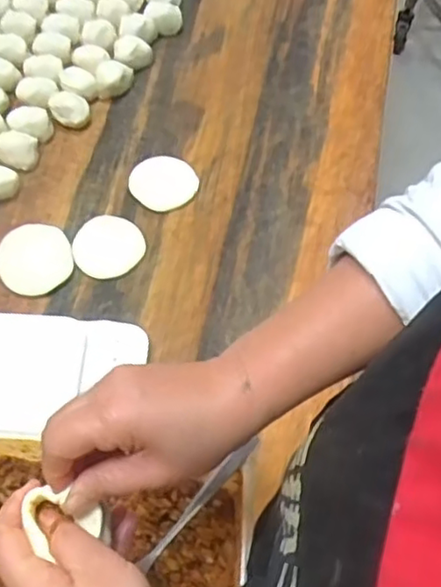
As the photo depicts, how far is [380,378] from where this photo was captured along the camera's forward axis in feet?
0.839

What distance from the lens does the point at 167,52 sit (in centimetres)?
86.4

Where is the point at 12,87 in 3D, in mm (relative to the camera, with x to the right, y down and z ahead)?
(-256, -254, 810)

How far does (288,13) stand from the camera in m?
0.920

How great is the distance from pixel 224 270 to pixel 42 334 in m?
0.204

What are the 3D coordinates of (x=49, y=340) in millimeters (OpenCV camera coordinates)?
(-163, 45, 618)

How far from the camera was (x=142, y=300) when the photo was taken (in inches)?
26.84

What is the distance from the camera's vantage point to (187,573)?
488 mm

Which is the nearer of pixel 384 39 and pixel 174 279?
pixel 174 279

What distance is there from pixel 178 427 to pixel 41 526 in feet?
0.317

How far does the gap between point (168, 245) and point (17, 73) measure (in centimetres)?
31.0

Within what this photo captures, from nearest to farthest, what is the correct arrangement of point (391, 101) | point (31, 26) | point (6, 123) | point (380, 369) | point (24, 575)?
point (380, 369) → point (24, 575) → point (6, 123) → point (31, 26) → point (391, 101)

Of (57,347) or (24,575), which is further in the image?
(57,347)

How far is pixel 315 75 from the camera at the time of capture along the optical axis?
85.5 centimetres

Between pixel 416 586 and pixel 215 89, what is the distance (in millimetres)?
738

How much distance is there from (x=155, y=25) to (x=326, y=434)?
2.408ft

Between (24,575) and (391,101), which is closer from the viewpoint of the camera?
(24,575)

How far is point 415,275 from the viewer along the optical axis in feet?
1.138

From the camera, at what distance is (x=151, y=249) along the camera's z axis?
0.718 m

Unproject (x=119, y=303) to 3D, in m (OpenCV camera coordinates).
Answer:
(-0.105, 0.011, 0.678)

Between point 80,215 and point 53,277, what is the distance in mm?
89

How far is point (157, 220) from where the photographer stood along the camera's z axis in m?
0.738

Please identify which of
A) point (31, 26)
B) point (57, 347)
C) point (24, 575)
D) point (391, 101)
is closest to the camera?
point (24, 575)
